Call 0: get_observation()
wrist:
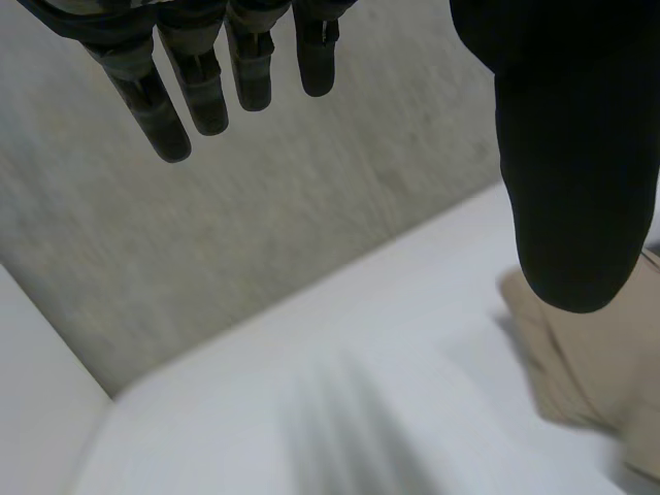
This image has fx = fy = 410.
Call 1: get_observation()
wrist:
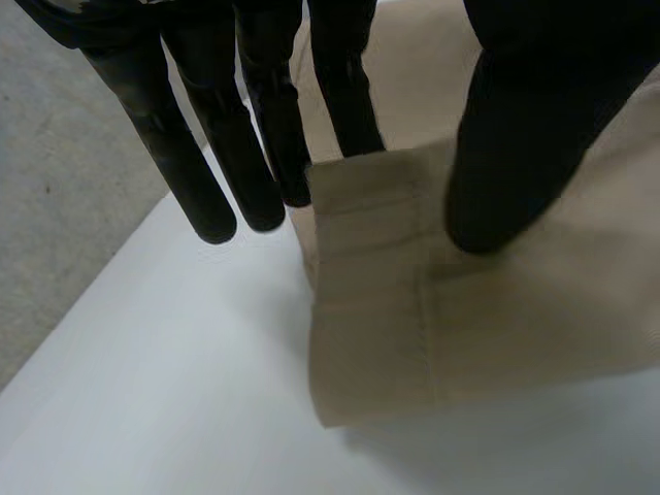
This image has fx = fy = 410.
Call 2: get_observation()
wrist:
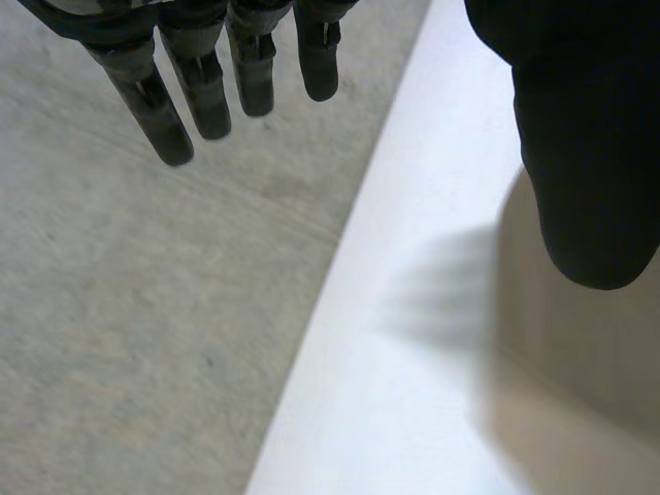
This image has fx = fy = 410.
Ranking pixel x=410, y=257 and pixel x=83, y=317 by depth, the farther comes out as pixel x=83, y=317.
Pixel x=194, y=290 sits 0.494 m from the camera.
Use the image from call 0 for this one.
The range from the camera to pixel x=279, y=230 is 0.687 m.
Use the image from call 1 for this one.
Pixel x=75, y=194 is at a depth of 0.466 m.
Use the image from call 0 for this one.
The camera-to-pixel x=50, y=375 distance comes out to 0.572 m.
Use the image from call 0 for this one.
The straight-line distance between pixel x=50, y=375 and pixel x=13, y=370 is 0.057 m.
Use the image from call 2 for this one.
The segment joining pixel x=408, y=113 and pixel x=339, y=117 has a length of 0.112 m.
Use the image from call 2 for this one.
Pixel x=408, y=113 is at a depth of 0.505 m.
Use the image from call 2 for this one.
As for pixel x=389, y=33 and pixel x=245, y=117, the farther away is pixel x=389, y=33.
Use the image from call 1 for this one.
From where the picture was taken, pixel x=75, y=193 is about 0.466 m away.
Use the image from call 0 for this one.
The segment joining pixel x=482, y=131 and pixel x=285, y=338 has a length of 0.503 m.
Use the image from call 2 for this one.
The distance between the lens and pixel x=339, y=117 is 0.575 m.
